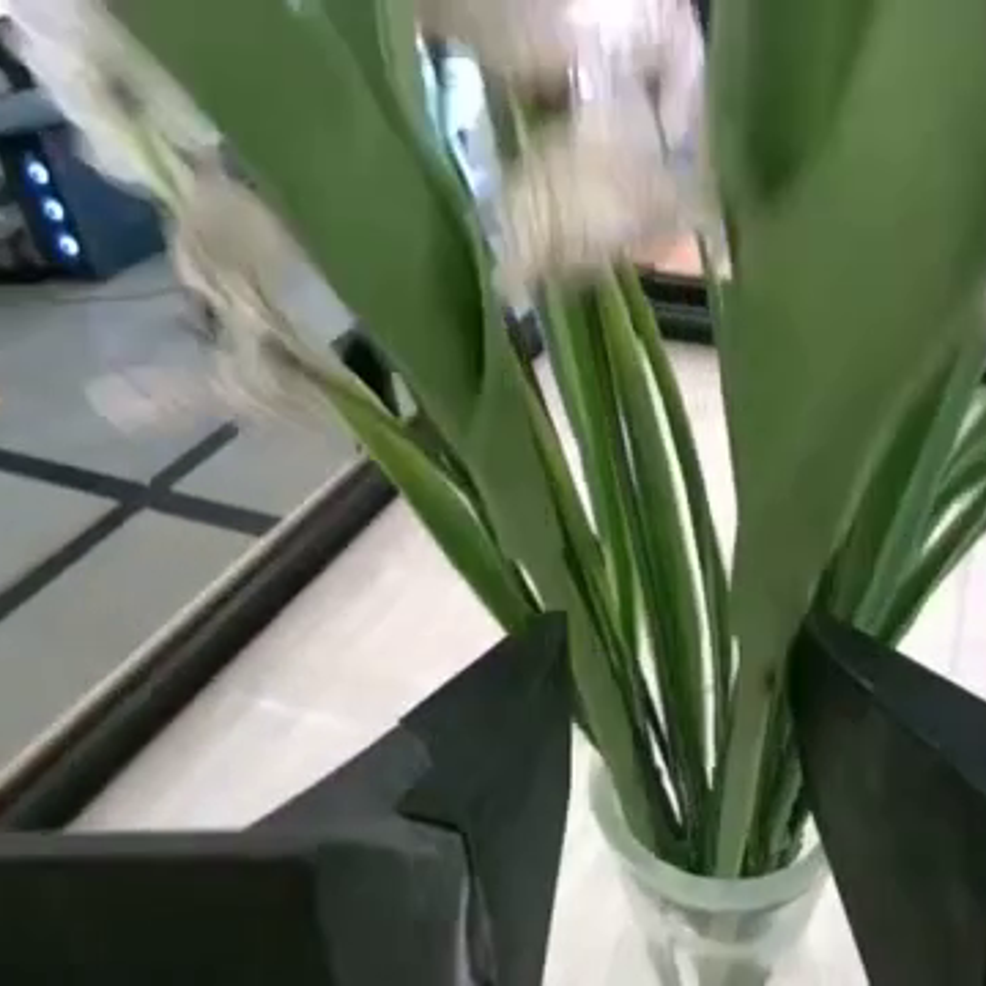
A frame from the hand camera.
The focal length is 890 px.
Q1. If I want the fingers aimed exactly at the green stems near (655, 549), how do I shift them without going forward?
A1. left: 0.2 centimeters, up: 0.9 centimeters

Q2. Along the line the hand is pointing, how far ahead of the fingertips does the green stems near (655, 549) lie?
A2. about 1.3 centimeters

